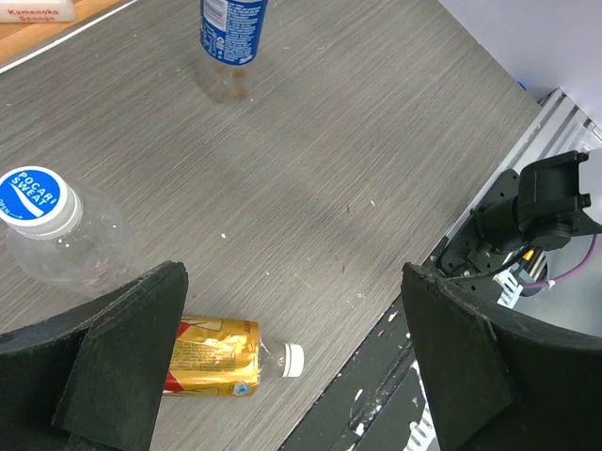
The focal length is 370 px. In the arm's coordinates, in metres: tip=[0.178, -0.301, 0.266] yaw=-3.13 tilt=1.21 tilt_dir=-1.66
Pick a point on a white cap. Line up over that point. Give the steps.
White cap: at (40, 206)
Where the gripper would land: (232, 318)
Gap right in the image ≈ -0.107 m
Gap up in the image ≈ 0.030 m
Image right, in the arm's axes = (cos(yaw), sin(yaw)) = (cos(-3.13), sin(-3.13)) = (-1.000, -0.012)
Image up, in the arm's axes = (-sin(yaw), cos(yaw)) = (0.012, -1.000)
Move = gap right · image right + gap up · image up = -0.107 · (-1.000, -0.012) + 0.030 · (0.012, -1.000) = (0.107, -0.029) m
Target = tip + move = (0.178, -0.301) + (0.107, -0.029) = (0.285, -0.330) m
Length of the move = √(0.107² + (-0.029)²) = 0.111 m
Lined up before the move (within 0.02 m)? 0.111 ≥ 0.02, so no
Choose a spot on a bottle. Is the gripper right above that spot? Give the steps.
Bottle: at (230, 23)
Where the gripper would land: (232, 318)
Gap right in the image ≈ -0.027 m
Gap up in the image ≈ 0.248 m
Image right, in the arm's axes = (cos(yaw), sin(yaw)) = (cos(-3.13), sin(-3.13)) = (-1.000, -0.012)
Image up, in the arm's axes = (-sin(yaw), cos(yaw)) = (0.012, -1.000)
Move = gap right · image right + gap up · image up = -0.027 · (-1.000, -0.012) + 0.248 · (0.012, -1.000) = (0.030, -0.248) m
Target = tip + move = (0.178, -0.301) + (0.030, -0.248) = (0.208, -0.549) m
Length of the move = √(0.030² + (-0.248)²) = 0.250 m
Lined up (within 0.02 m)? 0.250 ≥ 0.02, so no
